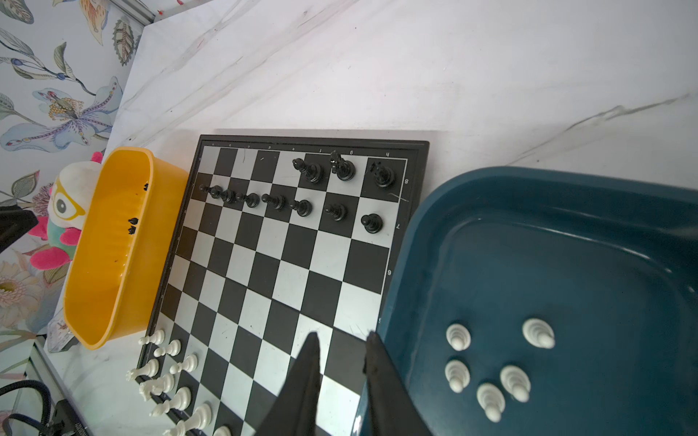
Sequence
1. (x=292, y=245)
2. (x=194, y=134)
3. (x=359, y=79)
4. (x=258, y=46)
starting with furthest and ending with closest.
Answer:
1. (x=194, y=134)
2. (x=258, y=46)
3. (x=359, y=79)
4. (x=292, y=245)

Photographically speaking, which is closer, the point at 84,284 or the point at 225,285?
the point at 225,285

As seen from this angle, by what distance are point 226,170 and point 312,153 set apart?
130mm

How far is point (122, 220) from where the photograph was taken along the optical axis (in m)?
0.405

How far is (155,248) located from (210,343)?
143mm

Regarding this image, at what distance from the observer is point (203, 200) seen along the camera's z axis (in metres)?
0.321

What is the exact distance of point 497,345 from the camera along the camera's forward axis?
0.169 meters

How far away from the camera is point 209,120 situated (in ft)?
1.264

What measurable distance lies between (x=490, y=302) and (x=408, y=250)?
0.273 ft

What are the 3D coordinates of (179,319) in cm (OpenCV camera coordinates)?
(-19.6, 13.0, 29.9)

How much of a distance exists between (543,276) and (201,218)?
0.351 meters

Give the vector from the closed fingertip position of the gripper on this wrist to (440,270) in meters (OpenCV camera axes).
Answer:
(0.081, -0.003, 0.098)

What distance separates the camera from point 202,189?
290 millimetres

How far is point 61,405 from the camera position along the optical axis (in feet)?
1.330

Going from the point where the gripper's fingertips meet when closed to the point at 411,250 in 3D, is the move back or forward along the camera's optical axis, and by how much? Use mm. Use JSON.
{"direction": "forward", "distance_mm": 57}

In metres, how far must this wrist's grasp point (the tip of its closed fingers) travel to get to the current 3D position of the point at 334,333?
0.123

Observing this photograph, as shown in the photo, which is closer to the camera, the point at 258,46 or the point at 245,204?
the point at 245,204

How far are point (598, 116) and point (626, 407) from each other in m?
0.169

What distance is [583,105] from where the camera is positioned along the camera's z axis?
0.572ft

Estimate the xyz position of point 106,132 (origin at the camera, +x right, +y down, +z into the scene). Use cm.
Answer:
(-56.9, -16.9, 59.4)

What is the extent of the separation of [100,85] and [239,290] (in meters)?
0.651

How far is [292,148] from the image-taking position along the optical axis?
266 millimetres

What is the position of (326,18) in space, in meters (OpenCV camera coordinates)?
(-0.017, -0.222, 0.309)

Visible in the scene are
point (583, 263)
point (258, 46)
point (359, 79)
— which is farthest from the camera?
point (258, 46)

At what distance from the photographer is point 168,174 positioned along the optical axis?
0.327 meters

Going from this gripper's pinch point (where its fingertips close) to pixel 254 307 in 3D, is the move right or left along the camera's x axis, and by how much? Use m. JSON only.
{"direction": "left", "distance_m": 0.086}

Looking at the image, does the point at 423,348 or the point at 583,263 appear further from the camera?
the point at 423,348
